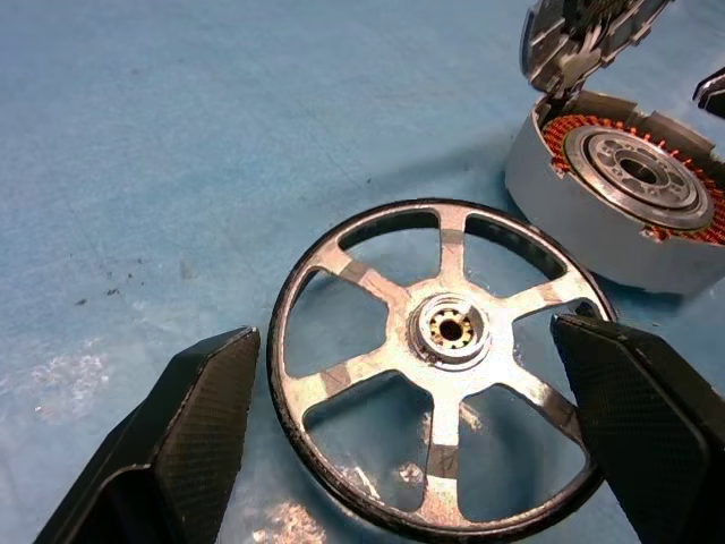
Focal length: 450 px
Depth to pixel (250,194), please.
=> approximately 146 millimetres
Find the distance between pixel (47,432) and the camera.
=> approximately 95 millimetres
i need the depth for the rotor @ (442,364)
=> approximately 99 millimetres
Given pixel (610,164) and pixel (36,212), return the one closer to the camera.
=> pixel (36,212)
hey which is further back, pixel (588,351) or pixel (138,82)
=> pixel (138,82)
